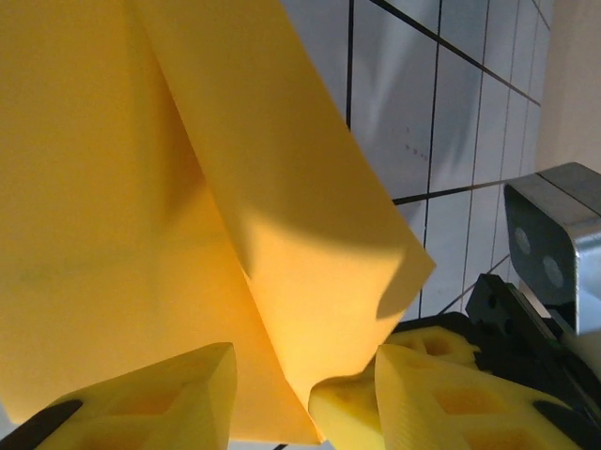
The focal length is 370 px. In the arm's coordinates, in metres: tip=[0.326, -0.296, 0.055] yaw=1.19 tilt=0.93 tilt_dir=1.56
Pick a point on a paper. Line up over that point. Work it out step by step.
Paper: pixel (155, 244)
Spot straight below the gripper: (199, 318)
Error right in the image ≈ -0.013 m
Error up in the image ≈ 0.027 m
Image right, in the arm's axes = (cos(yaw), sin(yaw)) = (cos(1.19), sin(1.19)) = (0.372, 0.928)
Image up, in the arm's axes = (-sin(yaw), cos(yaw)) = (-0.928, 0.372)
Move = error right × image right + error up × image up = -0.013 × (0.372, 0.928) + 0.027 × (-0.928, 0.372) = (-0.030, -0.002) m
New position = tip + move = (0.326, -0.296) + (-0.030, -0.002) = (0.296, -0.298) m
Distance to move = √((-0.030)² + (-0.002)²) = 0.030 m
Lined up before moving (within 0.02 m)? 0.030 ≥ 0.02, so no
